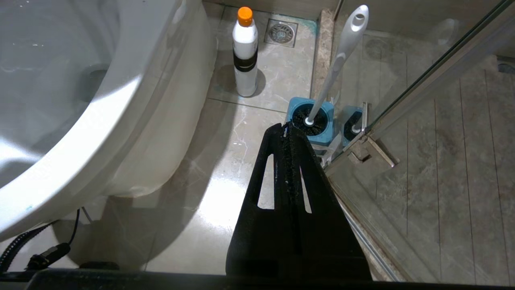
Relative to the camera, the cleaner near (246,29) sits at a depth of 561 mm.
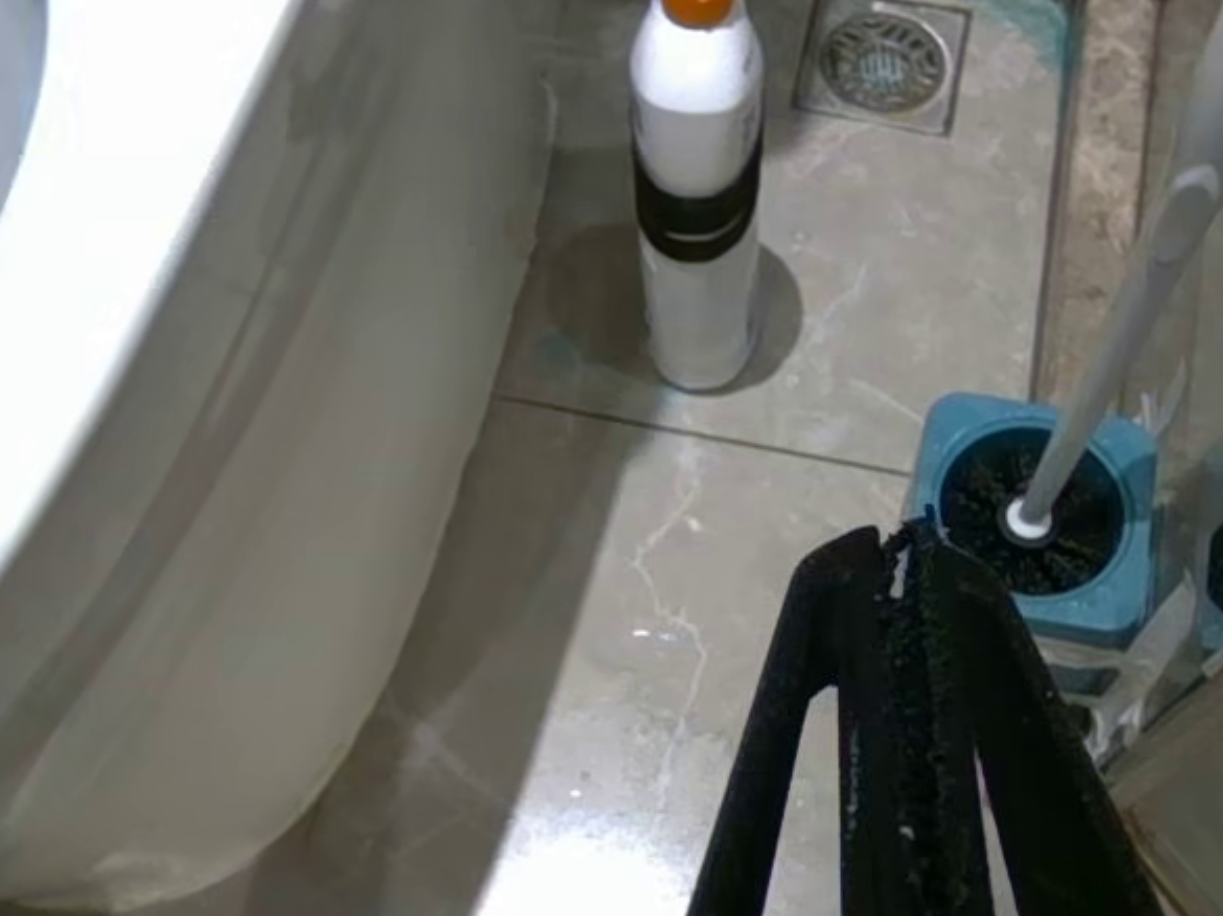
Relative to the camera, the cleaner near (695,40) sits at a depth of 560 mm.
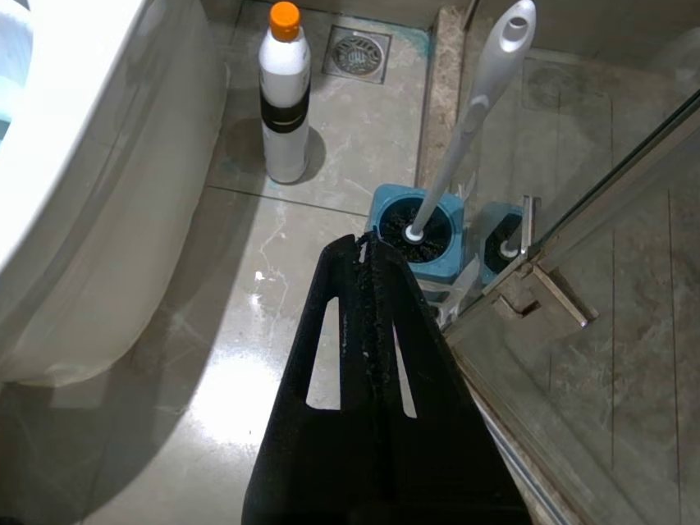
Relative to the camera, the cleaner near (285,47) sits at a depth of 564 mm.
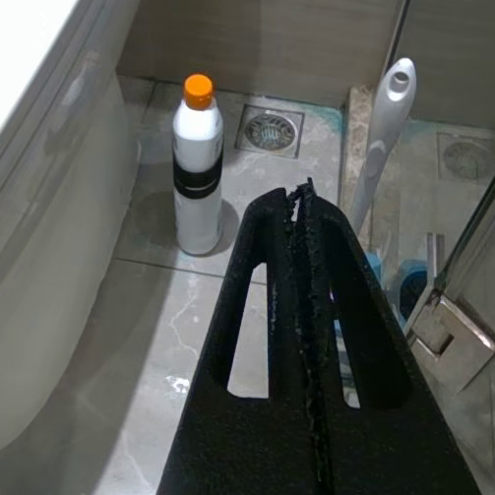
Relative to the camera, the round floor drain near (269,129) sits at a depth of 1034 mm.
